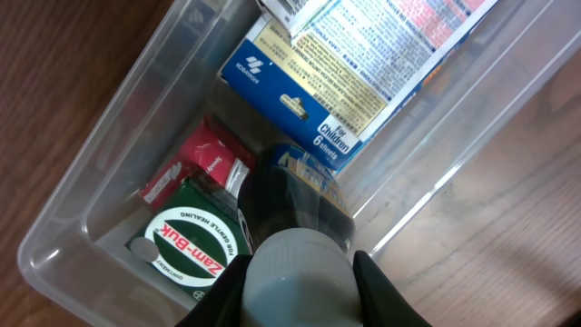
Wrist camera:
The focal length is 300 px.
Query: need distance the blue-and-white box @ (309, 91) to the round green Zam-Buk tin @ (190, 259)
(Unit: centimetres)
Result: about 12.7 cm
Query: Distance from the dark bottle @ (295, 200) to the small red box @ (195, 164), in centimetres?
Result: about 9.9 cm
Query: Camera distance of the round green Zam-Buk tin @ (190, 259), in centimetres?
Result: about 17.7 cm
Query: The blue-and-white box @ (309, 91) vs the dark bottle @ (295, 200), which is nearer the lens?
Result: the dark bottle
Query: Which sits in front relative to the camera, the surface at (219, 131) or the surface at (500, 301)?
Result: the surface at (219, 131)
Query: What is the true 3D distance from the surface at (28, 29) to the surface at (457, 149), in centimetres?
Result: about 32.6 cm
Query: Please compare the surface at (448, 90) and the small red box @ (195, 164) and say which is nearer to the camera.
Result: the small red box @ (195, 164)
